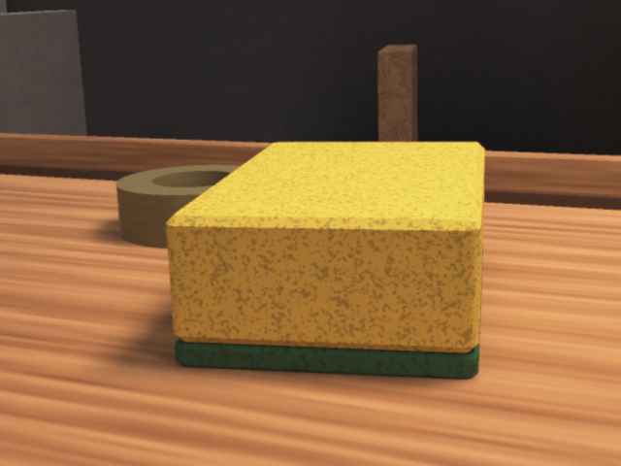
[request] What's the length of the vector from point 291,96 to the sponge seen at 335,262? I need it in cm.
[reply] 351.1 centimetres
[request] Tell me how far into the scene the sponge seen at 335,262 sits, measured from the camera. I need it in cm.
[reply] 20.7 centimetres
[request] Is the distance from the camera to point 64,214 greater than the distance to point 291,96?
[reply] no
[request] Camera-to-point 617,379 range? I need it in cm.
[reply] 20.7 centimetres
[request] Point 103,333 — depth? I need it in cm.
[reply] 24.5 centimetres
[request] Of point 153,258 and point 450,391, which is a longer way from the camera?
[reply] point 153,258
